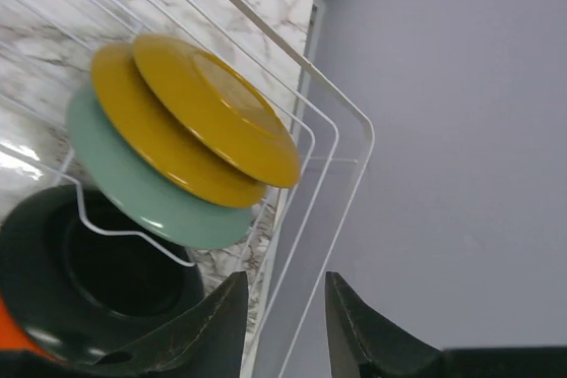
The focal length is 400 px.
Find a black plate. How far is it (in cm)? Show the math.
Position in the image: (87, 292)
Endpoints: (44, 349), (118, 237)
Size in the image = √((118 − 44)² + (349 − 237)²) = 134 px
True size ≈ 8.3 cm
Depth = focal length × true size / size in the image = 400 × 8.3 / 134 = 24.8 cm
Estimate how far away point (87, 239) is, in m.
0.25
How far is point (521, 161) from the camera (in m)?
0.29
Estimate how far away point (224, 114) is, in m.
0.25
